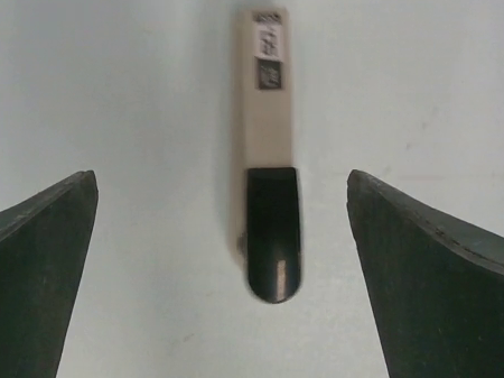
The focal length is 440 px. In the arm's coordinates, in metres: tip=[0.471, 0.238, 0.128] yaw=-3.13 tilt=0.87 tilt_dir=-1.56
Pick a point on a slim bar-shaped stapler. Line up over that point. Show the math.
Slim bar-shaped stapler: pixel (268, 140)
Going straight down, the gripper lands at: (223, 157)
Gap right in the picture ≈ 0.022 m
Gap up in the picture ≈ 0.011 m
Picture right, in the arm's axes = (cos(yaw), sin(yaw)) = (cos(-3.13), sin(-3.13)) = (-1.000, -0.012)
Picture up, in the arm's axes = (-sin(yaw), cos(yaw)) = (0.012, -1.000)
Move = gap right × picture right + gap up × picture up = 0.022 × (-1.000, -0.012) + 0.011 × (0.012, -1.000) = (-0.022, -0.011) m
Target = tip + move = (0.471, 0.238) + (-0.022, -0.011) = (0.449, 0.227) m
Length of the move = √((-0.022)² + (-0.011)²) = 0.025 m
Lined up before the move (within 0.02 m)? 0.025 ≥ 0.02, so no
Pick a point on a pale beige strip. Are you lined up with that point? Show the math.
Pale beige strip: pixel (269, 118)
Going straight down, the gripper lands at: (223, 157)
Gap right in the picture ≈ 0.022 m
Gap up in the picture ≈ 0.022 m
Picture right, in the arm's axes = (cos(yaw), sin(yaw)) = (cos(-3.13), sin(-3.13)) = (-1.000, -0.012)
Picture up, in the arm's axes = (-sin(yaw), cos(yaw)) = (0.012, -1.000)
Move = gap right × picture right + gap up × picture up = 0.022 × (-1.000, -0.012) + 0.022 × (0.012, -1.000) = (-0.022, -0.022) m
Target = tip + move = (0.471, 0.238) + (-0.022, -0.022) = (0.449, 0.216) m
Length of the move = √((-0.022)² + (-0.022)²) = 0.031 m
Lined up (within 0.02 m)? 0.031 ≥ 0.02, so no
